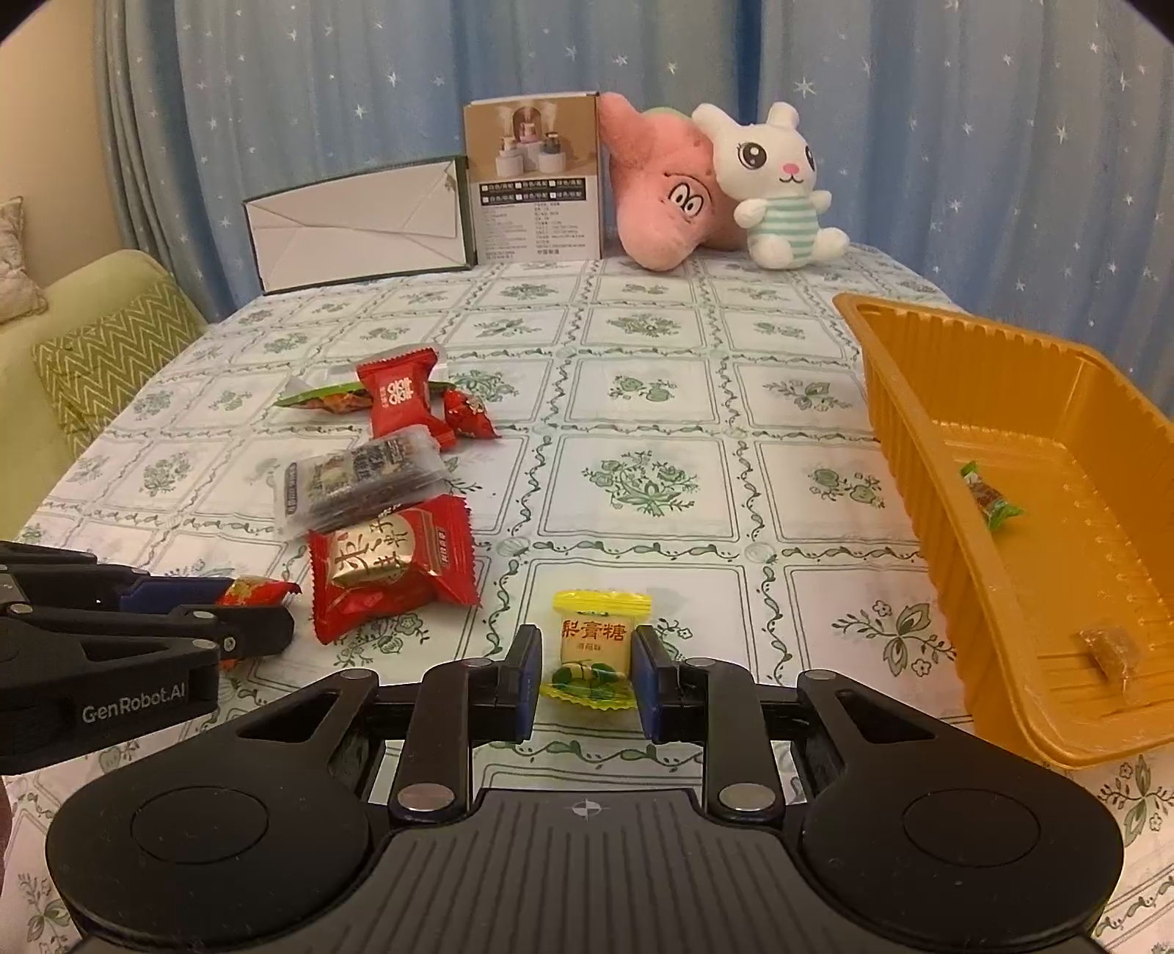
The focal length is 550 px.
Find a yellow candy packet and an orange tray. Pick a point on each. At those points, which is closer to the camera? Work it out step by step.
Yellow candy packet: at (601, 621), depth ≈ 13.9 cm
Orange tray: at (1054, 425), depth ≈ 25.8 cm
Depths: 13.9 < 25.8
Closer: yellow candy packet
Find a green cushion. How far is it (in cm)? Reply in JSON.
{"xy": [156, 323], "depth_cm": 87.4}
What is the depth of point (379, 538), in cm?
18.5
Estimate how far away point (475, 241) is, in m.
0.52
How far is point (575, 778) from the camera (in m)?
0.15
